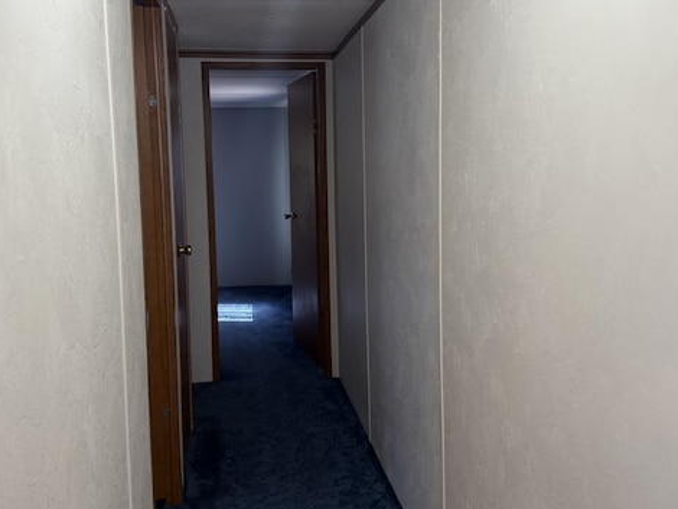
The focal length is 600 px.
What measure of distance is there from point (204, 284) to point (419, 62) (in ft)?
7.87

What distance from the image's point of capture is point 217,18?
2871 mm

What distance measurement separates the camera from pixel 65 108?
1025 mm

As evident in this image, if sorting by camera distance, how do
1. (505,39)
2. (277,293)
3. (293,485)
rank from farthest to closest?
1. (277,293)
2. (293,485)
3. (505,39)

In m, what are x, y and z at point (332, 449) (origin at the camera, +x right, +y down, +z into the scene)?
(-0.04, 1.01, 3.18)

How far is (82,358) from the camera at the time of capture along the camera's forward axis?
113 cm

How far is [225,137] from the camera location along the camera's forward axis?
6.72 m

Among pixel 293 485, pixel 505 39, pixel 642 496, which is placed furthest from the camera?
pixel 293 485

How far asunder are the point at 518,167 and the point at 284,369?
3.20 m

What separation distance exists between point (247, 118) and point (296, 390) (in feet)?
12.4

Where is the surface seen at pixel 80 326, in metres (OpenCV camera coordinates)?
(-0.49, 0.14, 1.11)

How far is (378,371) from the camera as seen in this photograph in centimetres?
300

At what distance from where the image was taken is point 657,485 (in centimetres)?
103

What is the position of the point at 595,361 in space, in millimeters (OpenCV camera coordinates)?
(480, 199, 1168)

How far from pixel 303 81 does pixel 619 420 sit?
11.5 feet

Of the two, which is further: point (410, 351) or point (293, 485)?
point (293, 485)

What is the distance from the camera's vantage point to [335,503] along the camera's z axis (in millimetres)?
2695

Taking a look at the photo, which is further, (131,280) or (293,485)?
(293,485)

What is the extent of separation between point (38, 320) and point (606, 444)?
1015 mm

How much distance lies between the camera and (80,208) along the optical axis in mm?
1112

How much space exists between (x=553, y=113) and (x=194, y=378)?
3.37 m

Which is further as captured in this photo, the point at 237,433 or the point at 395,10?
the point at 237,433

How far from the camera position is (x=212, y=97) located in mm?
5821
